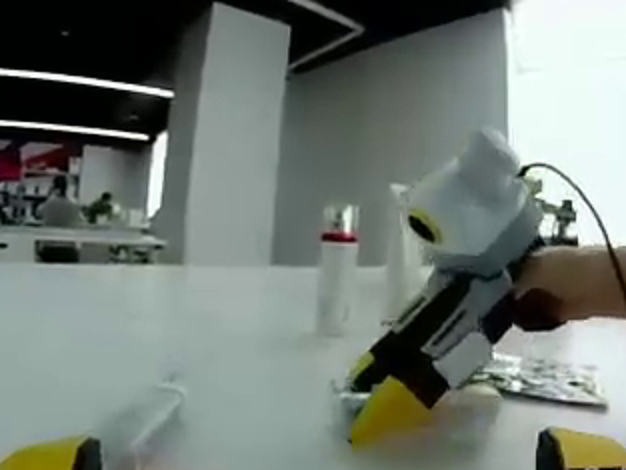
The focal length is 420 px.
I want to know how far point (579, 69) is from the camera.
Around 80.4in
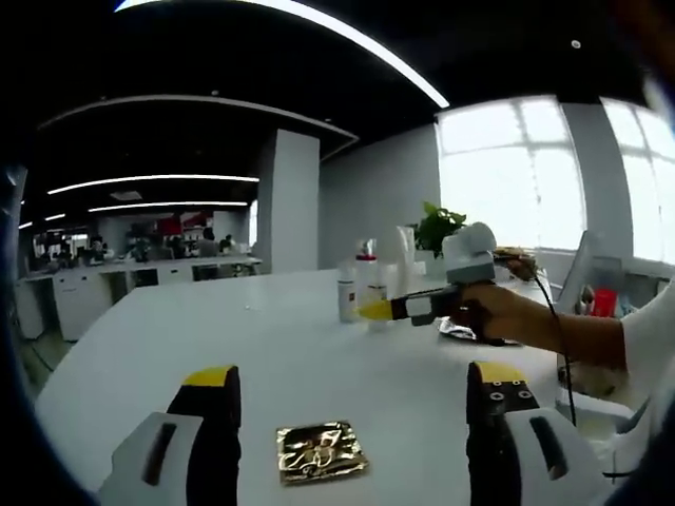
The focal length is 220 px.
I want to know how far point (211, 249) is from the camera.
Around 136.0in
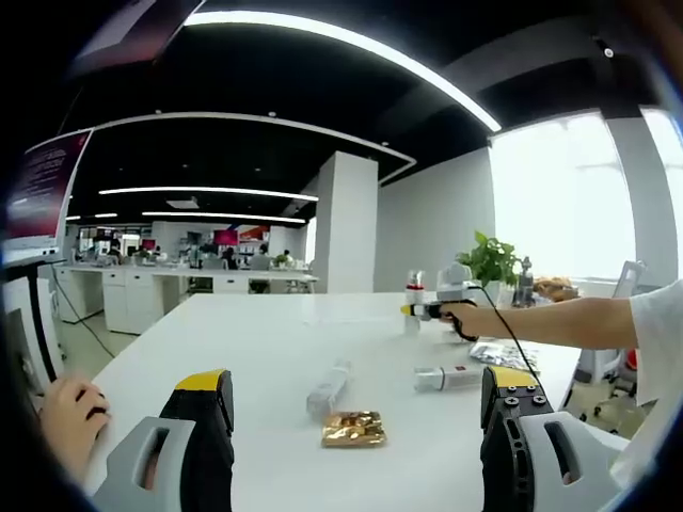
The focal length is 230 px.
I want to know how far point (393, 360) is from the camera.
Around 15.6in
